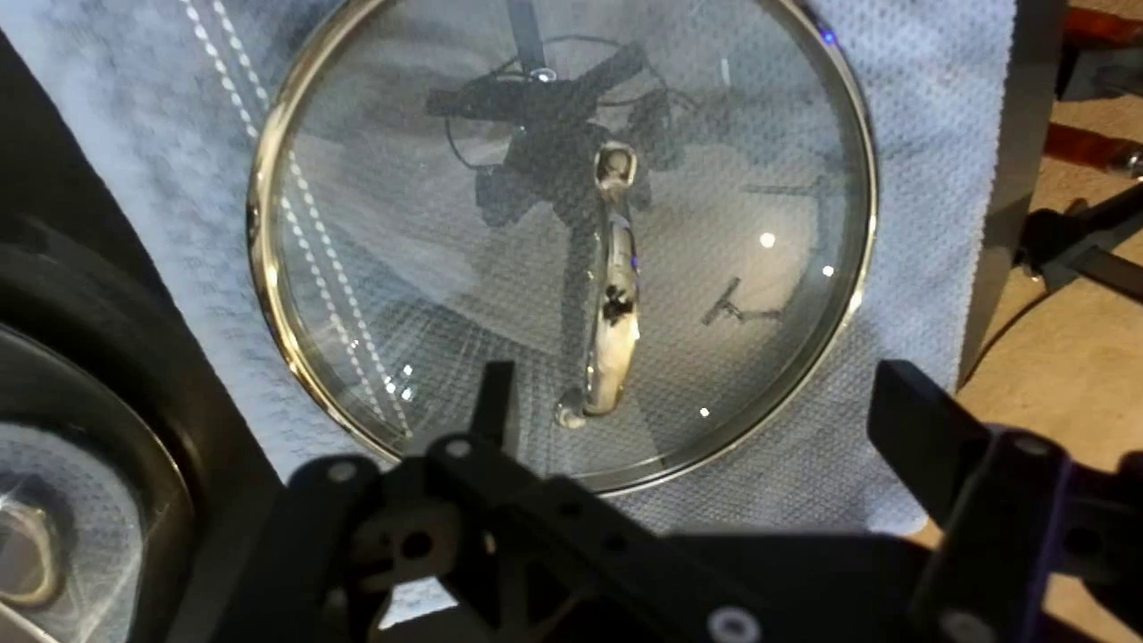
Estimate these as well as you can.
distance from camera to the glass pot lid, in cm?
26.5

